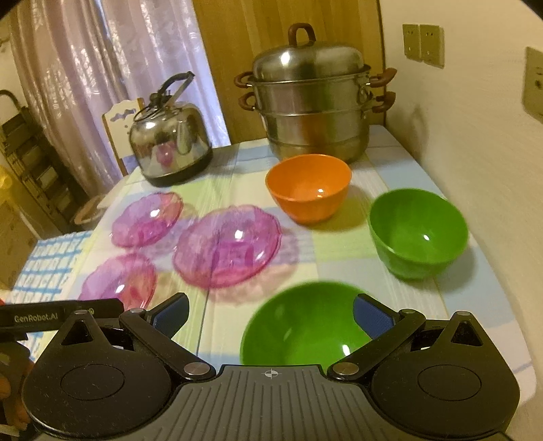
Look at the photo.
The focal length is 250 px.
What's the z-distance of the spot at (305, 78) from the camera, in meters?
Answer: 0.414 meters
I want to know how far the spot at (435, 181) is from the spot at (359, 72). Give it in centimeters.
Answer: 28.3 centimeters
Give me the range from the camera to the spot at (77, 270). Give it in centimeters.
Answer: 47.5 centimeters
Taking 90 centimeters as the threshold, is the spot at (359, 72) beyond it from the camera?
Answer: no
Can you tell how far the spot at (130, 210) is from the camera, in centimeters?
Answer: 54.1 centimeters
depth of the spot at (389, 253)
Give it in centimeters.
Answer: 27.8 centimeters
